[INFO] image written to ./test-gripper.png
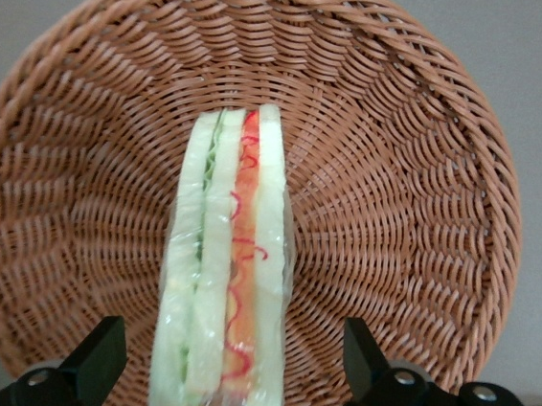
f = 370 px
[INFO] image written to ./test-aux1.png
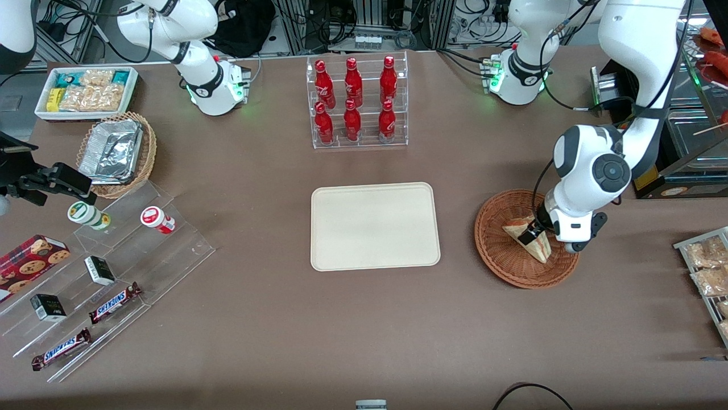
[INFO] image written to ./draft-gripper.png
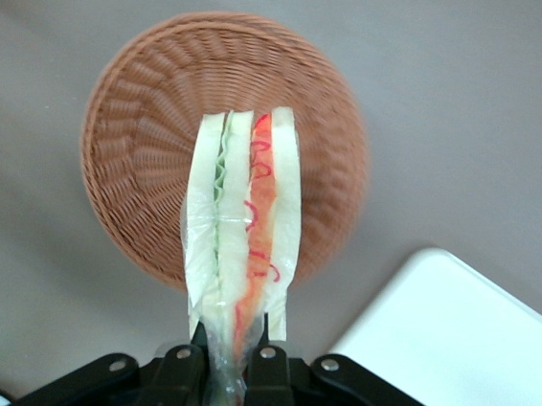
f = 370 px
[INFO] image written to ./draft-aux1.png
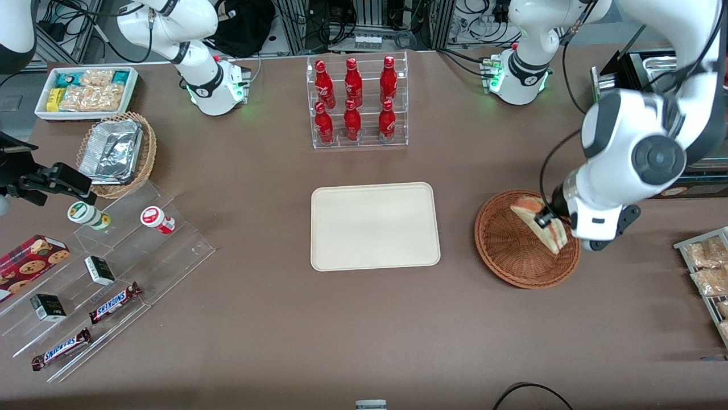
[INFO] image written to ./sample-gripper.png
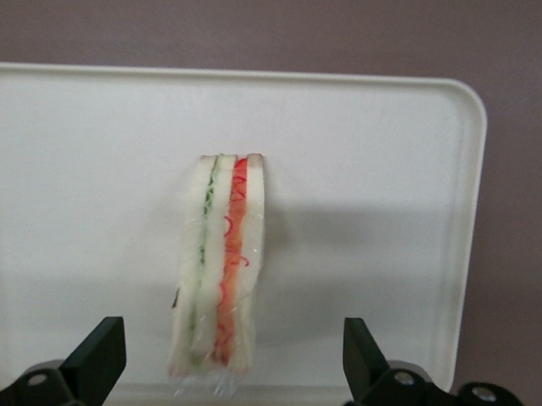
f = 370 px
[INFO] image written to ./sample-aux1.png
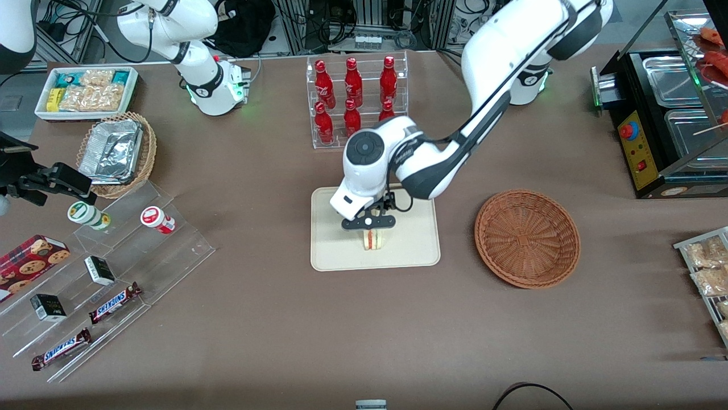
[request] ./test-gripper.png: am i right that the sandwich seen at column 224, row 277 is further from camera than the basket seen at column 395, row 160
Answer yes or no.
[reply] no
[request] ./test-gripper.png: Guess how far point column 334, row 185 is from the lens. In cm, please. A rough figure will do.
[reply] It's 23 centimetres away.
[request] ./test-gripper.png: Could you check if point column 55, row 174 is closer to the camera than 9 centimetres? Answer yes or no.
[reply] no
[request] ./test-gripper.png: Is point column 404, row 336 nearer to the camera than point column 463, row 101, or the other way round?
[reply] point column 463, row 101
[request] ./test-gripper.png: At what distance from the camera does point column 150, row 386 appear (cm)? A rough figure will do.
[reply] Maybe 14 centimetres.
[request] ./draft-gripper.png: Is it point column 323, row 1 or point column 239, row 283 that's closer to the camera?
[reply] Point column 239, row 283 is nearer.
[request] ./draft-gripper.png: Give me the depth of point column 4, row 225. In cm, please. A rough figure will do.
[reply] 47 centimetres.
